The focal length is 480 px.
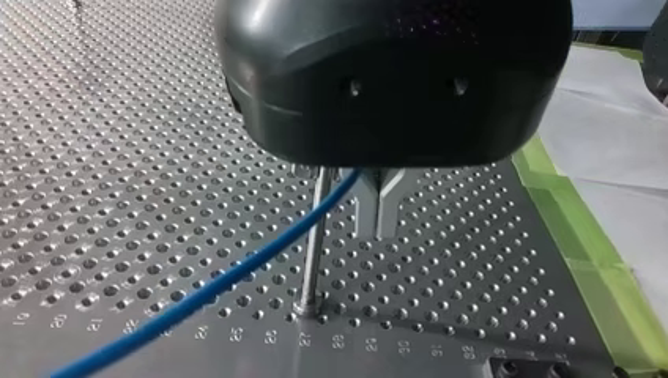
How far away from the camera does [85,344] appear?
0.864 ft

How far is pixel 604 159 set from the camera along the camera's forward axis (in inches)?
19.97

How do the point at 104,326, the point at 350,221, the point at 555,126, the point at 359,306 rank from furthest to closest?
the point at 555,126, the point at 350,221, the point at 359,306, the point at 104,326

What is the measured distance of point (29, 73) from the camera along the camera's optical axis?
48.9cm

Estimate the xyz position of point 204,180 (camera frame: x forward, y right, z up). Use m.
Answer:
(0.389, -0.110, 0.019)

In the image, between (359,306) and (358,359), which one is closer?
(358,359)

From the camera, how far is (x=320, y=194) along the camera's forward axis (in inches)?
9.25

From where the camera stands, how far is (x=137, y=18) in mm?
642

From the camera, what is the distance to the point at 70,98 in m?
0.46

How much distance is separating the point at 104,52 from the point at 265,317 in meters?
0.41

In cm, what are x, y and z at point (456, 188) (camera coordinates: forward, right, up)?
(42.6, 10.4, 1.4)

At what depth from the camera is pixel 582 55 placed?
780 millimetres

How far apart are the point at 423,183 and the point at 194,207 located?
0.641 feet

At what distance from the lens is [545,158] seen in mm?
488

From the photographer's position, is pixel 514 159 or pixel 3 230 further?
pixel 514 159

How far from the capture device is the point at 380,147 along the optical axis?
0.09 metres

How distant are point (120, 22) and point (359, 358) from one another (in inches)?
21.93

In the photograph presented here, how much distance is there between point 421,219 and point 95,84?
1.169ft

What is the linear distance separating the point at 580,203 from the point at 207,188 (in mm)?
326

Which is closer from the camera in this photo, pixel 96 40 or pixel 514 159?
pixel 514 159

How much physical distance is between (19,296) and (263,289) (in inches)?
5.58

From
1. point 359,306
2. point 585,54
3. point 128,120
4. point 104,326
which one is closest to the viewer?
point 104,326

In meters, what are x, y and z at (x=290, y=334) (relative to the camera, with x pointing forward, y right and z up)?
(0.284, -0.029, -0.078)
